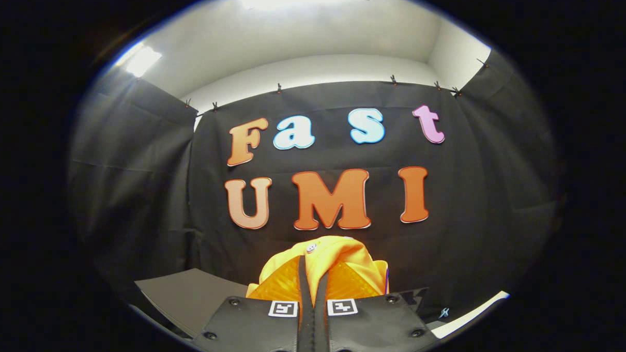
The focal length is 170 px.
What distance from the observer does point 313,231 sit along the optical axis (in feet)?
2.494

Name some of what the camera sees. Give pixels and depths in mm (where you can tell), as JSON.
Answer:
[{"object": "bunched yellow garment", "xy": [334, 257], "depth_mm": 112}, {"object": "grey flat panel", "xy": [184, 298]}, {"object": "black cloth wall", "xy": [132, 200]}]

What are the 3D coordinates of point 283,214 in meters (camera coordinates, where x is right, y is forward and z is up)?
(-0.150, 0.802, -0.221)

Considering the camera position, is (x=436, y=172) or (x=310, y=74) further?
(x=310, y=74)

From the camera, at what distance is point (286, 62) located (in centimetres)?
122.0

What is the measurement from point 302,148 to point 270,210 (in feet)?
1.356

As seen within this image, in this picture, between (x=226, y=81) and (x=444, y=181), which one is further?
(x=226, y=81)

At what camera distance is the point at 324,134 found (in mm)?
888

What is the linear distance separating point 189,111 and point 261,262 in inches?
49.28

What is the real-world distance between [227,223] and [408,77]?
192.3cm

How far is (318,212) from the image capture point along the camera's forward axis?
772mm

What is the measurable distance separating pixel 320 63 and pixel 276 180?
126.1 cm

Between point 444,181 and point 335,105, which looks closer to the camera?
point 444,181

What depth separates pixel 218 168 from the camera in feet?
3.052

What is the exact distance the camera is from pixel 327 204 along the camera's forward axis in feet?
2.534

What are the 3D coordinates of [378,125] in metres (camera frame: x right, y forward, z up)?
(0.369, 0.850, 0.328)

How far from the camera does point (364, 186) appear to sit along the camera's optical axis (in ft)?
2.515

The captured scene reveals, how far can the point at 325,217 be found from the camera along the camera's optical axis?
76.1 cm
